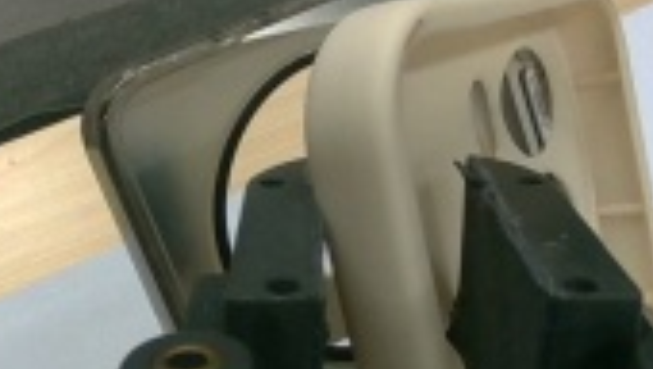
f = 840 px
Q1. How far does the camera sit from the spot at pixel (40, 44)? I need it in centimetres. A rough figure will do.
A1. 153

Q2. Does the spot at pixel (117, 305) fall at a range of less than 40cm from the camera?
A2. Yes.

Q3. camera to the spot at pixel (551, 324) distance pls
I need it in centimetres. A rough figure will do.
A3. 7

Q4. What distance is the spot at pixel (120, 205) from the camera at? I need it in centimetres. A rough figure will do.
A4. 12

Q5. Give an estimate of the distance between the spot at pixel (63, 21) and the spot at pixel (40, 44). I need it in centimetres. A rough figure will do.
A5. 8

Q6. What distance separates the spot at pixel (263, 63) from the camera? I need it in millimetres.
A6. 116

